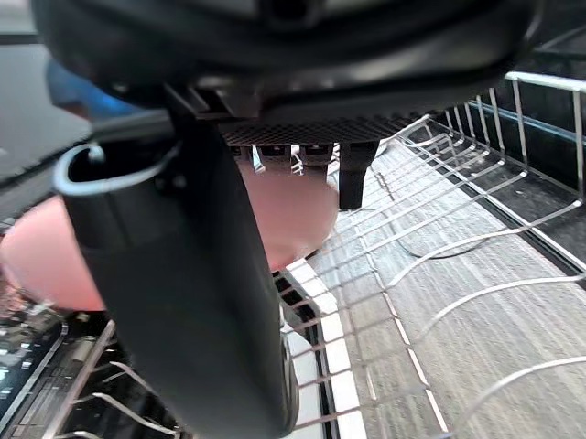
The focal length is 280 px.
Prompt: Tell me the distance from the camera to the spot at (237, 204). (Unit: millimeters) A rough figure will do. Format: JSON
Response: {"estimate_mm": 63}

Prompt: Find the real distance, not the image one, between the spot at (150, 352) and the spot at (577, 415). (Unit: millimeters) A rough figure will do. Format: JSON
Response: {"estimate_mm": 615}

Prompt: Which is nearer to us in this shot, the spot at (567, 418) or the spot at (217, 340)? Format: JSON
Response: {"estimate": "spot at (217, 340)"}

